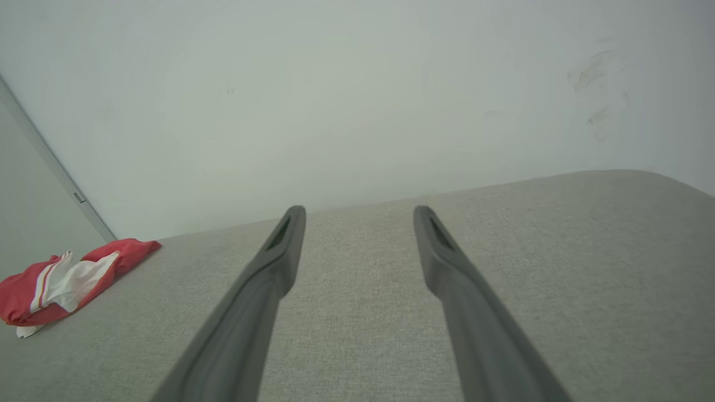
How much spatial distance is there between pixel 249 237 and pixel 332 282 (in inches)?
9.16

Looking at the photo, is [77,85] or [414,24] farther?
[77,85]

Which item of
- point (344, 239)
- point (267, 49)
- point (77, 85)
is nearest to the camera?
point (344, 239)

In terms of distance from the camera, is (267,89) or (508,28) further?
(267,89)

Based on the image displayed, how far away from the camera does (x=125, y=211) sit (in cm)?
84.8

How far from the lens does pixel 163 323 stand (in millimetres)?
323

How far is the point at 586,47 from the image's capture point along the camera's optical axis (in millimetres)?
481

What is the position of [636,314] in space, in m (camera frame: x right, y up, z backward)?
(0.219, -0.090, -0.199)

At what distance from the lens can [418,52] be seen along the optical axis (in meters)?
0.530

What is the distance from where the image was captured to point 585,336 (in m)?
0.196

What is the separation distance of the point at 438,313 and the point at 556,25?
0.558 meters

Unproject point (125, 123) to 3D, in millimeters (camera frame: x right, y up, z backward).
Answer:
(-607, 199, -699)

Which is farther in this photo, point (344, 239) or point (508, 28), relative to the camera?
point (508, 28)

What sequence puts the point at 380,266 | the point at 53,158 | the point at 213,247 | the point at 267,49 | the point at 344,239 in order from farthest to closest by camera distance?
the point at 53,158 → the point at 267,49 → the point at 213,247 → the point at 344,239 → the point at 380,266

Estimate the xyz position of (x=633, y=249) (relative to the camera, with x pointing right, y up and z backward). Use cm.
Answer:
(27.2, -5.0, -25.4)

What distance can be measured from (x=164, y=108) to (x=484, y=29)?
29.10 inches

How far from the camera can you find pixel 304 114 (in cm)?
61.8

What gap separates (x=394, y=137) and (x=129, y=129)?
2.287 feet

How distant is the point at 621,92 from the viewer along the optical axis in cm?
50.3

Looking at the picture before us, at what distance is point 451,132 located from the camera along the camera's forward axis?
0.587 meters

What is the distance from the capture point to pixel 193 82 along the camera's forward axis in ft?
2.048

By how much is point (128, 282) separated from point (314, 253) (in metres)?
0.332

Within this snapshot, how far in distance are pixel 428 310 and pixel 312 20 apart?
1.825 ft
